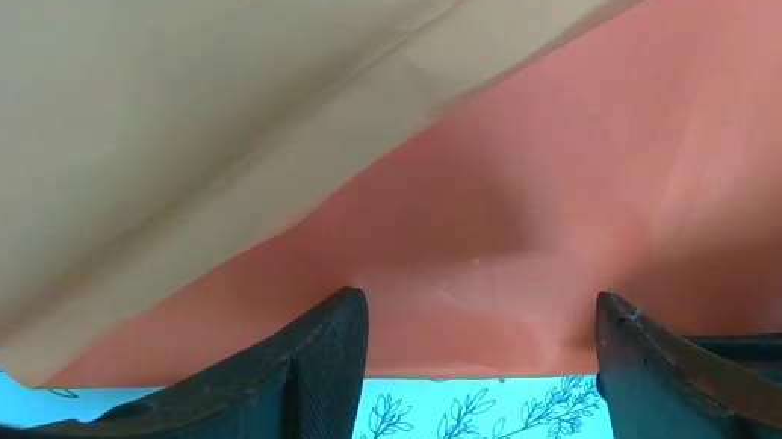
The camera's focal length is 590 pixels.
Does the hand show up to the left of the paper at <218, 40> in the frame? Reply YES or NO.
NO
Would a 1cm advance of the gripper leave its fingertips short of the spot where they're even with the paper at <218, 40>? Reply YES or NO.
YES
